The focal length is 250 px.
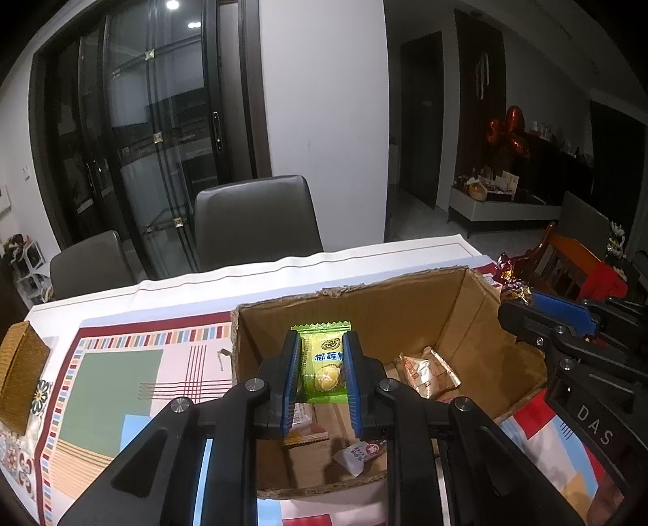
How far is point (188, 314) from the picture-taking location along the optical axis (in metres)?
0.404

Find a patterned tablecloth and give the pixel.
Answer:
(113, 388)

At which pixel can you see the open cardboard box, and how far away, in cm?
[364,303], 21.8 cm

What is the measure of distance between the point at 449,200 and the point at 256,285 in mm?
2325

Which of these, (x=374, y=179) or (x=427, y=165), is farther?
(x=427, y=165)

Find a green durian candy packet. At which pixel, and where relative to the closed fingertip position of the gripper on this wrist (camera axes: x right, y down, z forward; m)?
(324,366), offset (0.002, 0.006, -0.025)

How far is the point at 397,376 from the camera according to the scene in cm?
28.0

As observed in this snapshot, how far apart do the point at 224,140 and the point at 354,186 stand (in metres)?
0.698

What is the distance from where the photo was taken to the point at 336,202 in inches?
48.75

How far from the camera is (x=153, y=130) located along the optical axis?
90.3cm

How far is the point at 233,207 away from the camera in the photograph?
704 millimetres

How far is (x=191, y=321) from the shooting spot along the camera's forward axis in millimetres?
389

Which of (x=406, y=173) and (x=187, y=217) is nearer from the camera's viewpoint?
(x=187, y=217)

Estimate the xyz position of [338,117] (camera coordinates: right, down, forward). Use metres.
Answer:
(0.082, -0.726, 0.980)

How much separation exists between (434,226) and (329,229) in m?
1.416

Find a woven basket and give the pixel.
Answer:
(21,372)

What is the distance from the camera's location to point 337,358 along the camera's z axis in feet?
0.355

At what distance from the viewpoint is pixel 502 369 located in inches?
7.17

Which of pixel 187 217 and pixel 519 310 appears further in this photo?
pixel 187 217

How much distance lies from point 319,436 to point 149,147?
4.679 ft

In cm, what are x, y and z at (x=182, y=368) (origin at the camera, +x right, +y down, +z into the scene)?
(-20.6, 13.9, 30.9)
